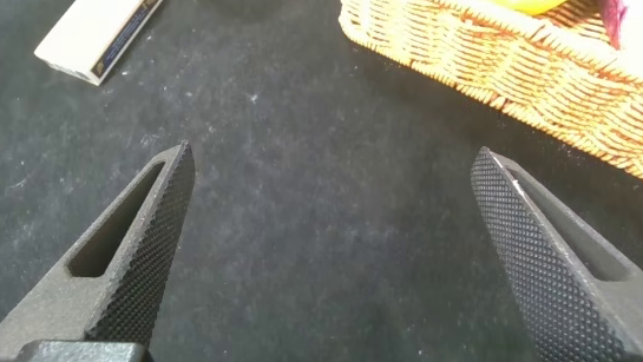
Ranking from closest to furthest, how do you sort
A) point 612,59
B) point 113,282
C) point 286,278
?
point 113,282 < point 612,59 < point 286,278

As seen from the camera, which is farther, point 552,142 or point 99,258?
point 552,142

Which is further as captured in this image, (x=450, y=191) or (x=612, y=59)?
(x=450, y=191)

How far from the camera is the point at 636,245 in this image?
194 millimetres

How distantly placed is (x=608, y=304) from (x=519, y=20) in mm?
140

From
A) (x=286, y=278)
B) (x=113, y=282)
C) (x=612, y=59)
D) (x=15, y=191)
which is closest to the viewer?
(x=113, y=282)

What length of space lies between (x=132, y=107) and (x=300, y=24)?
0.139 meters

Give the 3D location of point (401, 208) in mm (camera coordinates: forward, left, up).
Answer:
(219, -45, -15)

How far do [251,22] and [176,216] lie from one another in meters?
0.223

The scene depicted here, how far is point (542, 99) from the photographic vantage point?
0.664ft

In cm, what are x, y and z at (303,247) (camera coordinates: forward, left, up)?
(22.0, 1.0, -3.8)

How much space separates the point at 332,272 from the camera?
0.212 meters

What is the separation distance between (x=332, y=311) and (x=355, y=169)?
8.3 cm

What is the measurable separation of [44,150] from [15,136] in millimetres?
36

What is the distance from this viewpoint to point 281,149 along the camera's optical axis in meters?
0.246

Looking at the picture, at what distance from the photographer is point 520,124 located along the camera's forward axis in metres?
0.227

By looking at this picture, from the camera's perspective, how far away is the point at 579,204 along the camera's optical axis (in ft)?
0.673

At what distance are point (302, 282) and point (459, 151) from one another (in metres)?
0.118

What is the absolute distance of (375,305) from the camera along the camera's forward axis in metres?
0.202

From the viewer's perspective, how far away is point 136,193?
0.099 meters

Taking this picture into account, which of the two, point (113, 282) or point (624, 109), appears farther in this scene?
point (624, 109)

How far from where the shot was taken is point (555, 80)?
0.612 ft

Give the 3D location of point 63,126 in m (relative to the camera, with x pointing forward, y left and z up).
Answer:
(0.283, 0.199, 0.042)
